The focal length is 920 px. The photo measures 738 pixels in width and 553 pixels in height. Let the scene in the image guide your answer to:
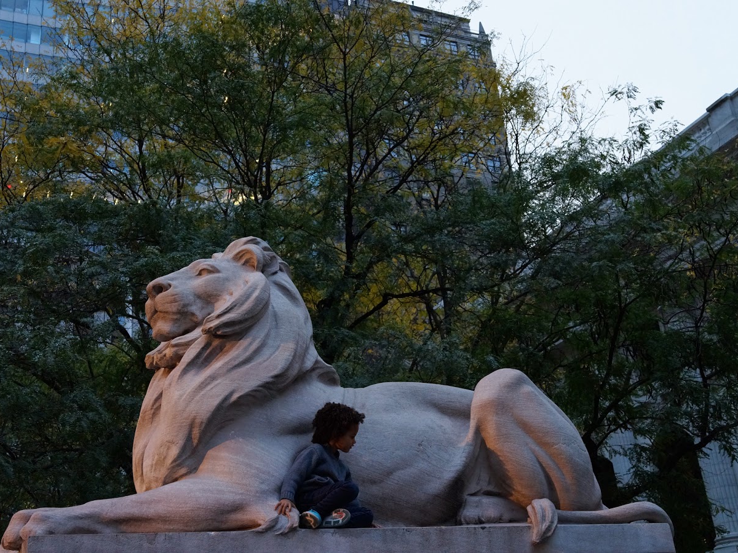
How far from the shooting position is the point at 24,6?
50342mm

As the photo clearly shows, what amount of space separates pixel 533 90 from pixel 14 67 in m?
10.3

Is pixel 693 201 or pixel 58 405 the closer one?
pixel 58 405

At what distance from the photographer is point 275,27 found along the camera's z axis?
1332cm

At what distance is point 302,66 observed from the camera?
49.5 ft

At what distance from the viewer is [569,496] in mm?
4747

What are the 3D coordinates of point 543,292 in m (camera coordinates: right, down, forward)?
(2.46, 0.22, 13.01)

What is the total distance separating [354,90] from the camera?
14.0 meters

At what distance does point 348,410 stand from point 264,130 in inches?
359

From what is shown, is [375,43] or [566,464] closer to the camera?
[566,464]

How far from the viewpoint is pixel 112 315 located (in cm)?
1165

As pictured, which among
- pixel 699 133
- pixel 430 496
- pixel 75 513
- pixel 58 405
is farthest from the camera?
pixel 699 133

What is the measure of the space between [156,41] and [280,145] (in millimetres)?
2386

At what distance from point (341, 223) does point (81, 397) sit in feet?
18.1

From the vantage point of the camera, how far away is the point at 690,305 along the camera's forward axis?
45.1 ft

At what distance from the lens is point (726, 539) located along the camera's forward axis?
2319 cm

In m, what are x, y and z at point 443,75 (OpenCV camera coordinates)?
(1.19, -3.24, 14.77)

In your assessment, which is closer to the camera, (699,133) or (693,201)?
(693,201)

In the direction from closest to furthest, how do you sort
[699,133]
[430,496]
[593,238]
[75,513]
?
[75,513]
[430,496]
[593,238]
[699,133]

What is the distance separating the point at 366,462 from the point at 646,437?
1039 cm

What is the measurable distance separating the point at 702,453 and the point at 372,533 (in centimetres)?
1032

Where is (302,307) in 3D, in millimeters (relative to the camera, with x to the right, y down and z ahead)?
(-385, 181, 5319)

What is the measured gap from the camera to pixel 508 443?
4.77 metres
